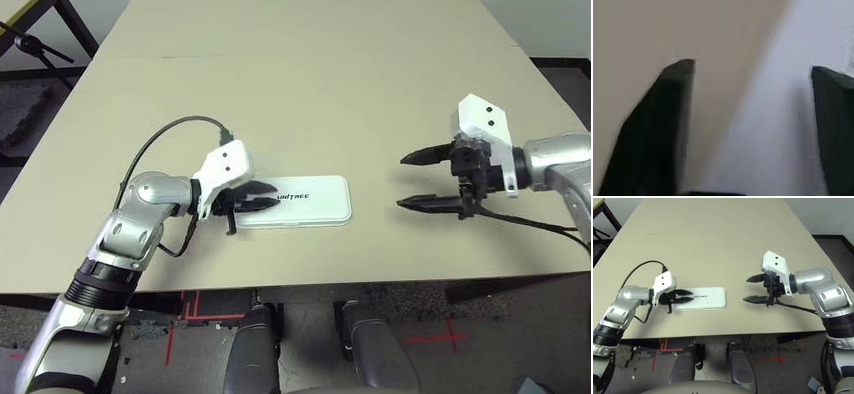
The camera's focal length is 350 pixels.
How much distance separates the camera from pixel (594,170)?
(A) 0.27 m (B) 0.16 m (C) 0.10 m
Answer: (B)
I want to know how far pixel (632,177) is from the camera.
(A) 0.07 m (B) 0.01 m (C) 0.02 m (D) 0.04 m
Answer: (A)
Camera-to-pixel (785,195) range?
(A) 0.14 m (B) 0.05 m (C) 0.09 m
Answer: (A)
Is pixel (748,49) or is pixel (666,144) the farther one from the camera?
(A) pixel (748,49) (B) pixel (666,144)
Answer: (A)
